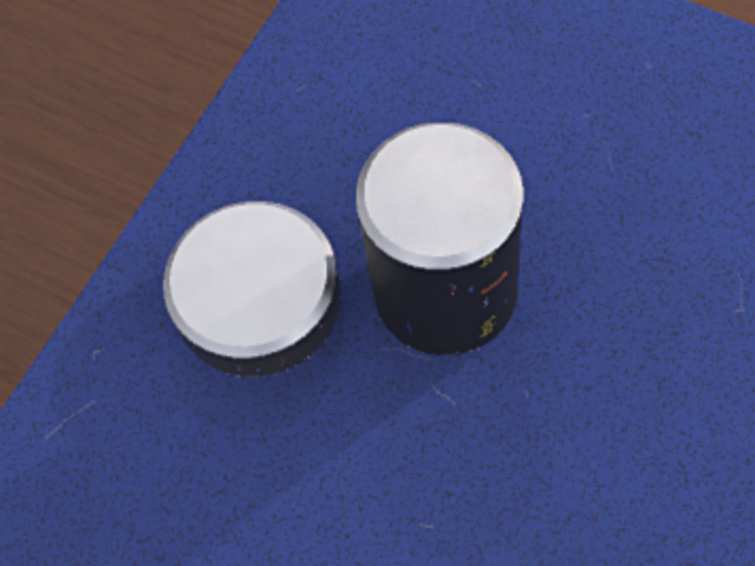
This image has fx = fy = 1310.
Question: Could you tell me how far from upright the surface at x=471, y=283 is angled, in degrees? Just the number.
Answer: 0

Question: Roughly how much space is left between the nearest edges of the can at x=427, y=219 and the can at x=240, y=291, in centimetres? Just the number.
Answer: 1.7

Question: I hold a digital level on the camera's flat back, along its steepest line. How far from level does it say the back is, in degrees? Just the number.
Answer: 25

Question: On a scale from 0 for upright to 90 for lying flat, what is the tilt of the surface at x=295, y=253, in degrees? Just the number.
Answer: 90

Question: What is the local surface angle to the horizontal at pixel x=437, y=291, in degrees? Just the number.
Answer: 90

